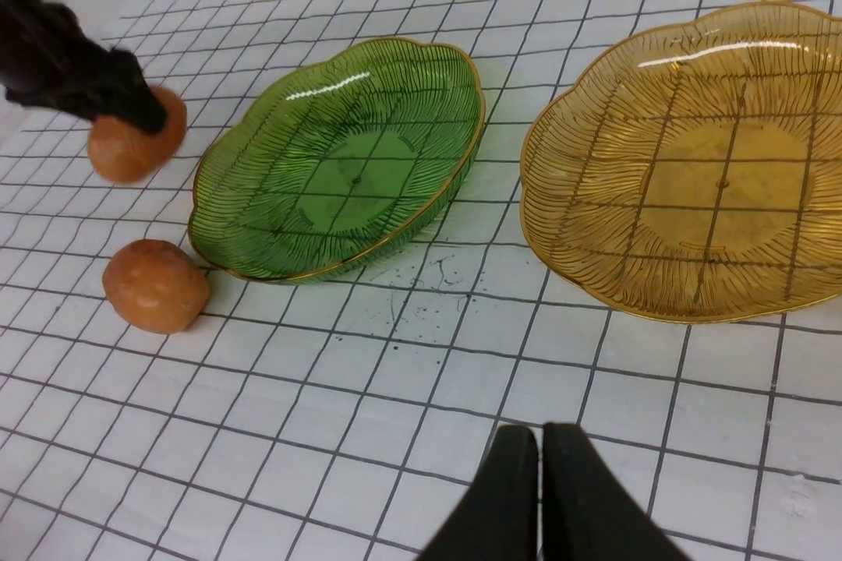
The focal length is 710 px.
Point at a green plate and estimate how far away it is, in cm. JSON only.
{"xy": [334, 172], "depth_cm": 59.0}
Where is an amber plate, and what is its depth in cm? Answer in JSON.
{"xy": [743, 158], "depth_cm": 44.9}
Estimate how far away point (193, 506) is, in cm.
44.2
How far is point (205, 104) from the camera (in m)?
0.706
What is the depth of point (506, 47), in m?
0.608
